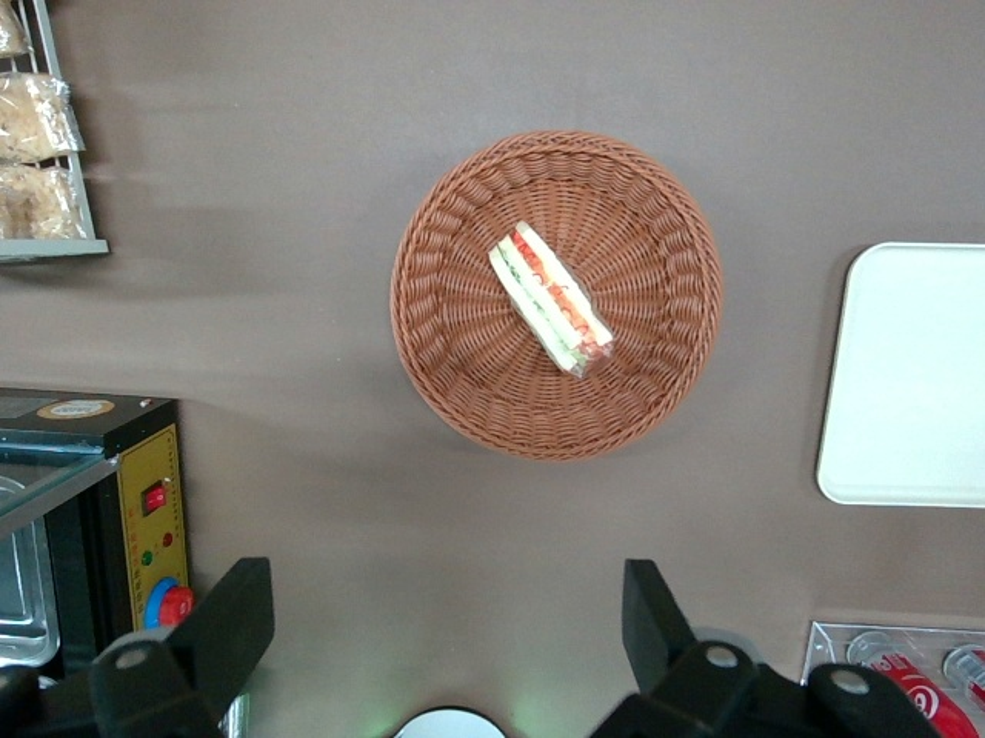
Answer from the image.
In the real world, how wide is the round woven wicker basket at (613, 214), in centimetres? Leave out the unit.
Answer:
28.7
